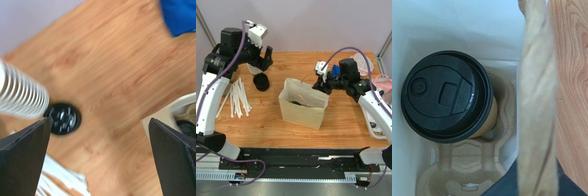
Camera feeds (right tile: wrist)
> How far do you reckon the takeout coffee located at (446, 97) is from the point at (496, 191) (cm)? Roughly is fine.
21 cm
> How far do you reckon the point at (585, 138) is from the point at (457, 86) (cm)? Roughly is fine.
20 cm
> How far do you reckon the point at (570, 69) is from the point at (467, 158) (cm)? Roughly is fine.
19 cm
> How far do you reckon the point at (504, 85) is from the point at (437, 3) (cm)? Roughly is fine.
12 cm
